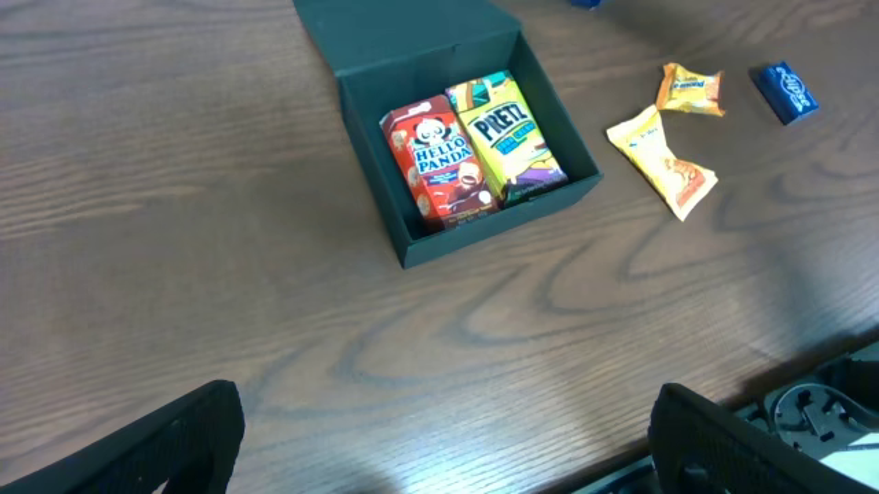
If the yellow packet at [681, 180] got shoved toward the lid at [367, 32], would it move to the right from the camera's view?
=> No.
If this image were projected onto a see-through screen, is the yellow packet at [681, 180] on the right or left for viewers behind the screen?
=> Left.
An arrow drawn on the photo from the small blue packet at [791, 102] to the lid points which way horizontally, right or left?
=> Left.
